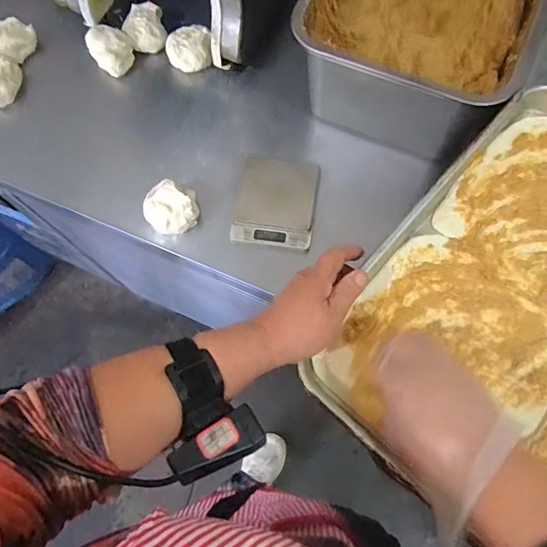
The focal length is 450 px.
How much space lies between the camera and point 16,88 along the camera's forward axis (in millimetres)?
687

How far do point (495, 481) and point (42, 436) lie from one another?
0.287m

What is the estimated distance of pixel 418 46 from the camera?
578 mm

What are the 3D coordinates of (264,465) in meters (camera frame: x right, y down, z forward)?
(-0.023, 0.500, 1.185)

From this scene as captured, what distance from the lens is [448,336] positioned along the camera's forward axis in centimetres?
41.1

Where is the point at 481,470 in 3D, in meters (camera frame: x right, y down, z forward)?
(0.134, 0.127, 0.291)

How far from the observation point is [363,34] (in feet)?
1.920

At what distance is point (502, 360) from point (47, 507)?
1.226 ft

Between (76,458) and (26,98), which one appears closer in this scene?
(76,458)

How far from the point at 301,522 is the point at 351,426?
0.394ft

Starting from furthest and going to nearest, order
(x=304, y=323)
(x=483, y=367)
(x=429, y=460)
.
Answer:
(x=483, y=367), (x=304, y=323), (x=429, y=460)

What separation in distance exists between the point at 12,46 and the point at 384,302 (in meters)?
0.679

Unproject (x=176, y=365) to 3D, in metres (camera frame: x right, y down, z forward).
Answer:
(-0.073, 0.069, 0.339)

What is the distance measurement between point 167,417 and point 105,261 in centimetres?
82.6

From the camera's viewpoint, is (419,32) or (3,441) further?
(419,32)

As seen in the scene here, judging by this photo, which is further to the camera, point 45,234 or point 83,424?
point 45,234

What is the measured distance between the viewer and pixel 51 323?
57.19 inches

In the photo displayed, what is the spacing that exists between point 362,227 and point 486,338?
24.7 cm

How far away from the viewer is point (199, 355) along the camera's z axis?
1.139 feet

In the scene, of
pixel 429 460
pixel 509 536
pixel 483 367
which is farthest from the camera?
pixel 483 367

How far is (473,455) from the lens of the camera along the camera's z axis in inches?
11.64

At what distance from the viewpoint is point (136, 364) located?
333 mm

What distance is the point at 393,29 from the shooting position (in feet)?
1.920
